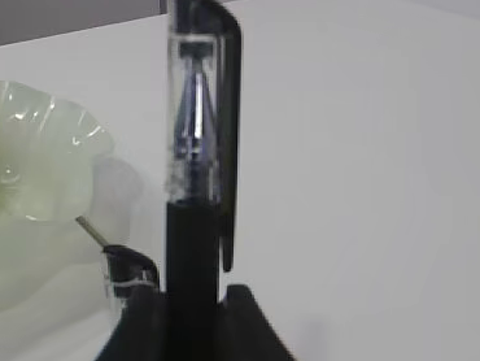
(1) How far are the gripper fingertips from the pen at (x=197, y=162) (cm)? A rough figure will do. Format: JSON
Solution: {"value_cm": 3}
